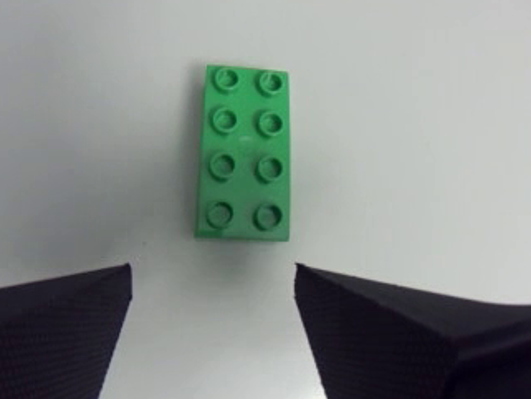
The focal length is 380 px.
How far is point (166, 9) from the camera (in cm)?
16.1
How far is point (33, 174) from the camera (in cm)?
14.0
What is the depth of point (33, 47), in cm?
15.2
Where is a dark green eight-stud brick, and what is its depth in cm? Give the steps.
Location: (245, 151)
Endpoints: (241, 239), (252, 68)
Apparent span = sqrt((252 - 241)^2 + (239 - 68)^2) = 171 px
Physical span ≈ 6.1 cm
Distance = focal length * physical span / apparent span = 380 * 6.1 / 171 = 13.6 cm
